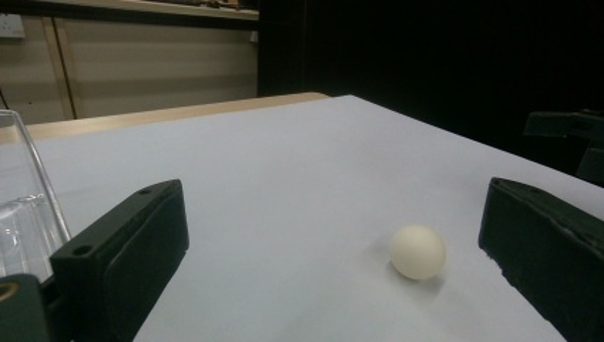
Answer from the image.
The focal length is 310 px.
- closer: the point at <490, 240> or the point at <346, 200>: The point at <490, 240>
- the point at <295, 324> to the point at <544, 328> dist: 17.4 cm
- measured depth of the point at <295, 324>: 18.8 cm
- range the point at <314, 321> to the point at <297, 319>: 1.1 cm
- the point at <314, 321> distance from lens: 19.2 cm
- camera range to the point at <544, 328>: 21.2 cm
